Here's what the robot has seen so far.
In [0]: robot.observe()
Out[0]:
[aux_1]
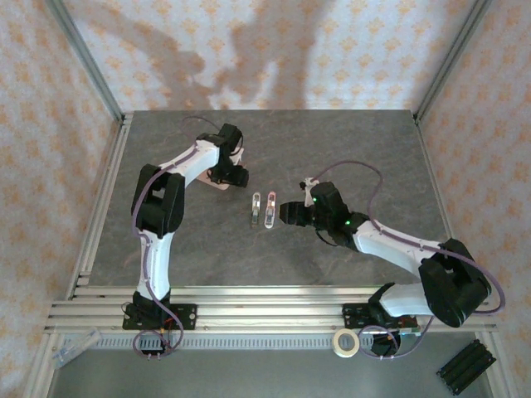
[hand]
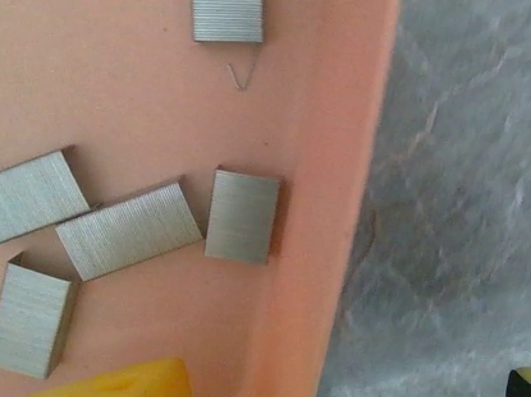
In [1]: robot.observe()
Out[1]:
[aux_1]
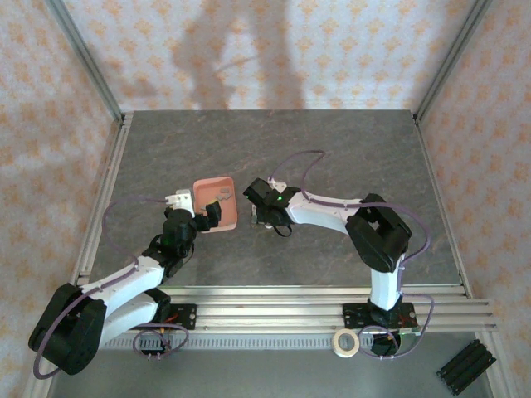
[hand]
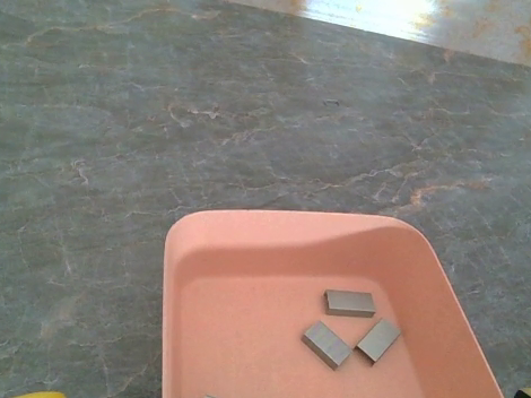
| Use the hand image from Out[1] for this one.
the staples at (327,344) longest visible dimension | 23 millimetres |
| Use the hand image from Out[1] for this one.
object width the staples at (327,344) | 14 millimetres |
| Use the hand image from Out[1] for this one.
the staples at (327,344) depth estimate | 219 millimetres |
